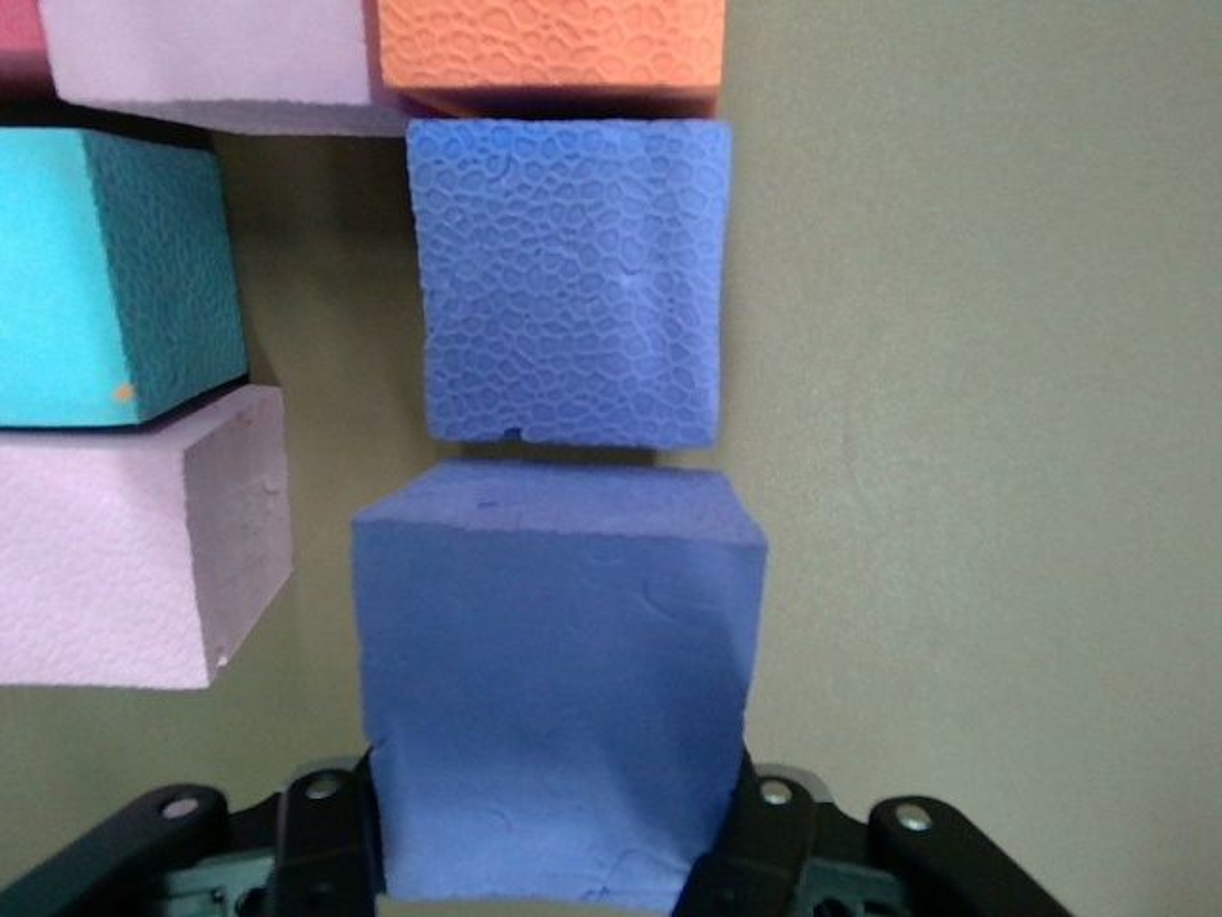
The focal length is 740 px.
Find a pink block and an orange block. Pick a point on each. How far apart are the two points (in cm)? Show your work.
Pink block: pixel (201, 46), depth ≈ 13.1 cm
Orange block: pixel (550, 42), depth ≈ 12.3 cm
Difference in the image plane ≈ 6.3 cm
Depth difference = 13.1 − 12.3 = 0.8 cm
Total distance = √(difference in the image plane² + depth difference²) = √(6.3² + 0.8²) = 6.4 cm
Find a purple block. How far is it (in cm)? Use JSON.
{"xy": [556, 669], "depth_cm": 10.6}
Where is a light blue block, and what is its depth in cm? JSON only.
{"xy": [115, 277], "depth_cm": 15.0}
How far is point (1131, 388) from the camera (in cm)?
18.9
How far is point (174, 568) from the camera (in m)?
0.164
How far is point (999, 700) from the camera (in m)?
0.221
